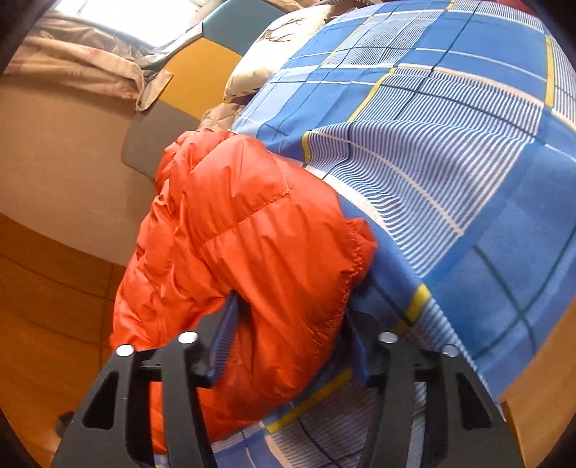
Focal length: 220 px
What's the depth of the surface at (423, 221) in this frame? Answer in inches. Answer: It's about 3.9 in away.
Which one is more distant from the lens: the surface at (109, 296) or the surface at (357, 158)? Answer: It's the surface at (109, 296).
Which has more distance from the camera: the surface at (167, 130) or the surface at (449, 283)? Answer: The surface at (167, 130).
Estimate, in the real 3D scene, the distance from the surface at (167, 130) to the surface at (449, 283). Answer in inches. Answer: It comes to 45.4 in.
Could you estimate how far the surface at (133, 79) is from the camera? Answer in inches. Answer: I'd say 26.9 in.
How far is the surface at (244, 242) from where the picture was taken? Answer in inches. Answer: Maybe 4.1 in.
Not the pixel distance, the real one: how far is the surface at (357, 158) from the surface at (133, 79)? Answer in inches. Answer: Just about 48.7 in.
Straight-line distance, the surface at (244, 242) to the surface at (423, 221)? Answer in inches. Answer: Best guess: 3.6 in.
